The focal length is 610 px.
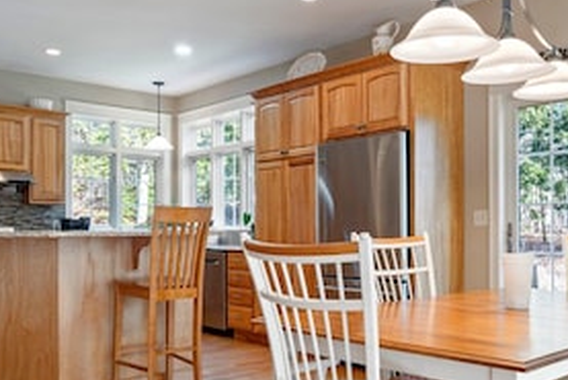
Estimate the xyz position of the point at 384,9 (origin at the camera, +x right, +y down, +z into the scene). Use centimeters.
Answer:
(76, -132, 462)

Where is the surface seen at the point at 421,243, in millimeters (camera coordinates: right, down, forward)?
(592, 233, 2558)

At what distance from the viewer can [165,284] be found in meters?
3.35

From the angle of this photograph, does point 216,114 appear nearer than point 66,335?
No

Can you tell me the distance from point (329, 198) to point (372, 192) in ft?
1.51

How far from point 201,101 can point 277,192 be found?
241cm

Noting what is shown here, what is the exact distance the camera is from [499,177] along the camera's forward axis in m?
4.11

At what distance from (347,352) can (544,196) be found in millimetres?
3039

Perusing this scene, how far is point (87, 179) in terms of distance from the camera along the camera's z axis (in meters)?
7.12

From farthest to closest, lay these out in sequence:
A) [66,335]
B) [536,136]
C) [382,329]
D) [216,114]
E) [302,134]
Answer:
[216,114], [302,134], [536,136], [66,335], [382,329]

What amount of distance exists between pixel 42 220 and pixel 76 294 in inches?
139

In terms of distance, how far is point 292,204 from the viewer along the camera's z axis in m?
5.13

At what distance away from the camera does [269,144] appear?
17.8ft

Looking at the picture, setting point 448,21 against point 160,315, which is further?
point 160,315

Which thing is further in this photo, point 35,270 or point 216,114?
point 216,114

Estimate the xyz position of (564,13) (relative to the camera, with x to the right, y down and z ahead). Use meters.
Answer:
(1.79, -1.11, 3.86)

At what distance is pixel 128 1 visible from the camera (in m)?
4.64

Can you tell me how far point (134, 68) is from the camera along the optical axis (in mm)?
6483

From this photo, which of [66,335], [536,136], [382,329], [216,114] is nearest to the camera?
[382,329]

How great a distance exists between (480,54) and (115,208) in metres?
5.95

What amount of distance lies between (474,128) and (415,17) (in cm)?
104

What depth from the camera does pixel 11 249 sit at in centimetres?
343

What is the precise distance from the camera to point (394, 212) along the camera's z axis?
4103 mm
